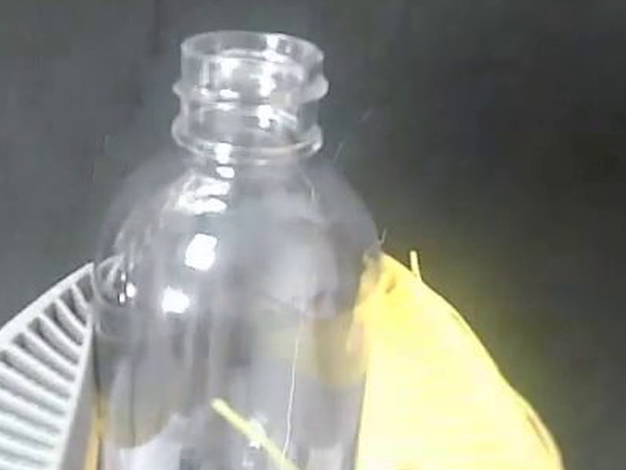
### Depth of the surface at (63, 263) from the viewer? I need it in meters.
Looks like 0.227 m.

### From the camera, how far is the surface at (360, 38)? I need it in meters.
That's 0.194 m.

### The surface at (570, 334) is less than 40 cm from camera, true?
yes

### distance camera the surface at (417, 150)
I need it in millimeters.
Roughly 198 mm.

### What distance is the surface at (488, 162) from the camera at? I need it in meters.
I'd say 0.195 m.

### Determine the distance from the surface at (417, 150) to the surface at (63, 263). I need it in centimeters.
It's about 11.7 cm.

